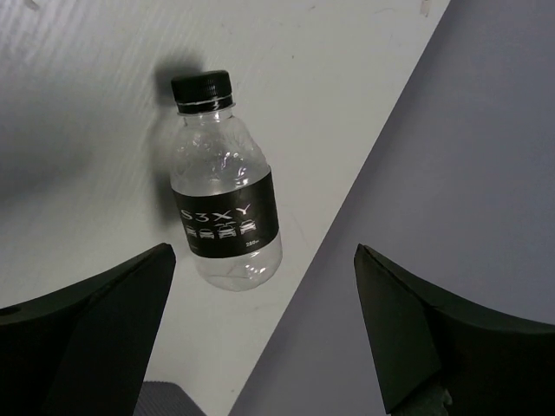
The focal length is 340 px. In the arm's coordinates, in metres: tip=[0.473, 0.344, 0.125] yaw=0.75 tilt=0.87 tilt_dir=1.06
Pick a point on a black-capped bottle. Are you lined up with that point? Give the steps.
Black-capped bottle: pixel (224, 204)
Where the gripper would land if lowered straight down: (176, 194)
Error right in the picture ≈ 0.014 m
Error up in the picture ≈ -0.002 m
Picture right, in the arm's axes = (cos(yaw), sin(yaw)) = (cos(0.75), sin(0.75)) = (0.732, 0.682)
Picture up, in the arm's axes = (-sin(yaw), cos(yaw)) = (-0.682, 0.732)
Move = error right × picture right + error up × picture up = 0.014 × (0.732, 0.682) + (-0.002) × (-0.682, 0.732) = (0.012, 0.008) m
New position = tip + move = (0.473, 0.344) + (0.012, 0.008) = (0.485, 0.352) m
Distance to move = √(0.012² + 0.008²) = 0.014 m
Lined up (within 0.02 m)? 0.014 < 0.02, so yes
